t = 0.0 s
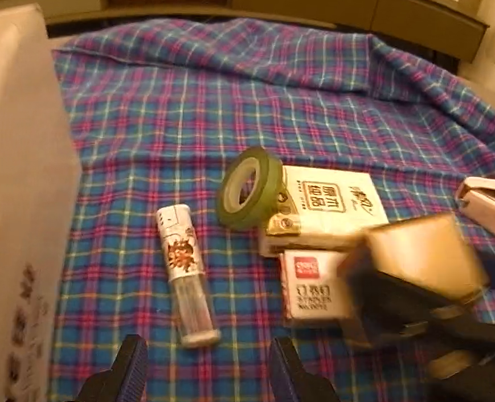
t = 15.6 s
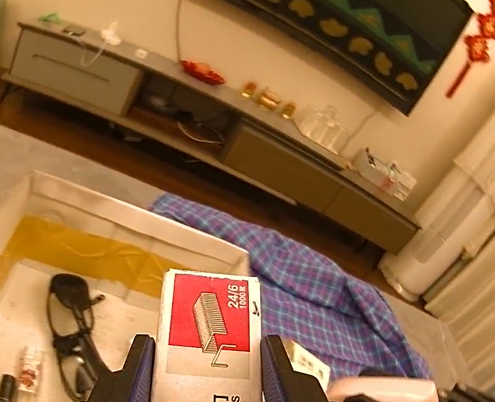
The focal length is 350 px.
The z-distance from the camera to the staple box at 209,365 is 0.106 metres.
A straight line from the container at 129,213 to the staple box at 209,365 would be 0.218 metres long.
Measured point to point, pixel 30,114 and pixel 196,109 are 0.824 metres apart.
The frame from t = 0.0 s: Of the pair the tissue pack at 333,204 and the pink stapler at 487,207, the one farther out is the pink stapler.
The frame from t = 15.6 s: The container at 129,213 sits 0.298 metres from the camera.
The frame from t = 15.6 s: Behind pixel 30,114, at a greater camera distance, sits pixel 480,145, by 0.233 metres.
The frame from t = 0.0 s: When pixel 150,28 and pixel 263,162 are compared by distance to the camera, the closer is pixel 263,162.
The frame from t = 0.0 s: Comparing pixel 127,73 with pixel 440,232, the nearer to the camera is pixel 440,232.
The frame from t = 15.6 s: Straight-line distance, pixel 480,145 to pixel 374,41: 0.819 metres.
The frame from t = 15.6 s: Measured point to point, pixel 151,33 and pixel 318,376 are 1.667 metres apart.
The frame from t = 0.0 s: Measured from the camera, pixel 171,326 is 0.157 metres away.
